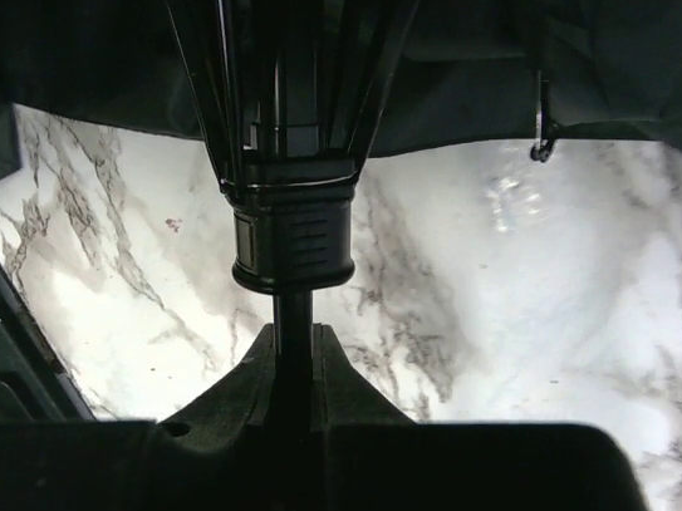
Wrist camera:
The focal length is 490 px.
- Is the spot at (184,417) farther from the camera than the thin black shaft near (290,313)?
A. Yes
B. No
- B. No
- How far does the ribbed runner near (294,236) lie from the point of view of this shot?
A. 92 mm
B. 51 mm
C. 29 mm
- A. 92 mm
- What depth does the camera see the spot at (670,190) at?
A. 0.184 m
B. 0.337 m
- A. 0.184 m
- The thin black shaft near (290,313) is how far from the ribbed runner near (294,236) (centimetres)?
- 1.6 cm
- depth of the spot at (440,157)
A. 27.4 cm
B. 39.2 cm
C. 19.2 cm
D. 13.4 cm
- C. 19.2 cm
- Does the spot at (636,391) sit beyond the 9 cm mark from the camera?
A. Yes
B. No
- A. Yes
